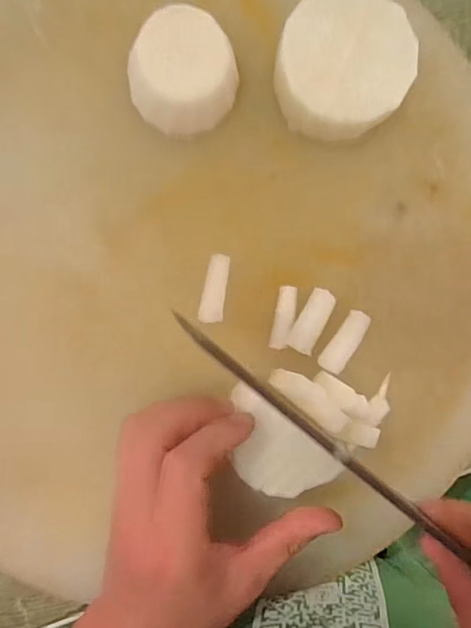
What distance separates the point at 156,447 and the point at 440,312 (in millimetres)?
190

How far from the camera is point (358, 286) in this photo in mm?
289

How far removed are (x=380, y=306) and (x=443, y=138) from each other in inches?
4.27

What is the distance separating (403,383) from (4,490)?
0.828 feet

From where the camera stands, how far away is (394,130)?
0.936 ft

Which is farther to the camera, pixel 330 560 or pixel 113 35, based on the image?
pixel 330 560

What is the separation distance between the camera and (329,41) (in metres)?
0.242

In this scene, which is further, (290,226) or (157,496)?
(290,226)

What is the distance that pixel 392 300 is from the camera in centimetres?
29.1

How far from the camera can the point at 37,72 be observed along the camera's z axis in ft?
0.874

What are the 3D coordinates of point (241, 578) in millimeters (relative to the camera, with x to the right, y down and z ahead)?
(3, 130, 233)

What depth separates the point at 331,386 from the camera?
260 mm

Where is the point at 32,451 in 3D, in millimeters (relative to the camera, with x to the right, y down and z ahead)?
(-123, 84, 287)

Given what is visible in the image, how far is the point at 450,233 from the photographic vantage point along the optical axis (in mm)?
292

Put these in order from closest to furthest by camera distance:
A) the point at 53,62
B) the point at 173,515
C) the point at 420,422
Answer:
1. the point at 173,515
2. the point at 53,62
3. the point at 420,422

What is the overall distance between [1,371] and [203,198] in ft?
0.517

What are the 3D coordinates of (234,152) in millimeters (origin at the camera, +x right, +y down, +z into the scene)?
(-1, -96, 279)

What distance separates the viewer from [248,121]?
279 mm

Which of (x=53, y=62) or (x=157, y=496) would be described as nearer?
(x=157, y=496)

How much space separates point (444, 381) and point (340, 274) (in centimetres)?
9.4

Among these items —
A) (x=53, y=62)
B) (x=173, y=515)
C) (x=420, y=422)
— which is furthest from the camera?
(x=420, y=422)

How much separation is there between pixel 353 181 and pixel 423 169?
4.4cm

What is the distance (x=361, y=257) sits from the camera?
0.288 m
